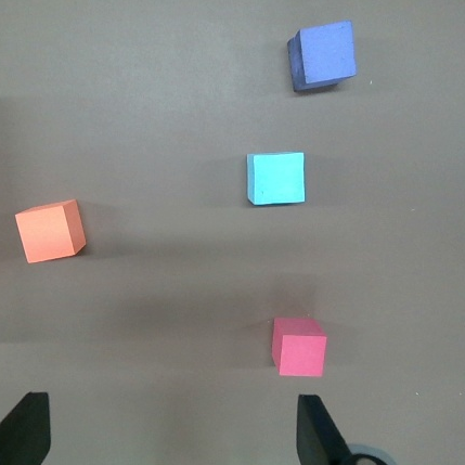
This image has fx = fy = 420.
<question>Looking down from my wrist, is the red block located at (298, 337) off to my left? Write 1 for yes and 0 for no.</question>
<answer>0</answer>
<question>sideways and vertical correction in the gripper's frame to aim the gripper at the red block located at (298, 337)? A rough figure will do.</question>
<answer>right by 0.14 metres, then down by 0.09 metres</answer>
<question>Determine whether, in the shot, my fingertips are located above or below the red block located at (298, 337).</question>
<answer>below</answer>
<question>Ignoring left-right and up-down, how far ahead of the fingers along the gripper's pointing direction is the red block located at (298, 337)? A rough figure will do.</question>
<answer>0.38 metres</answer>
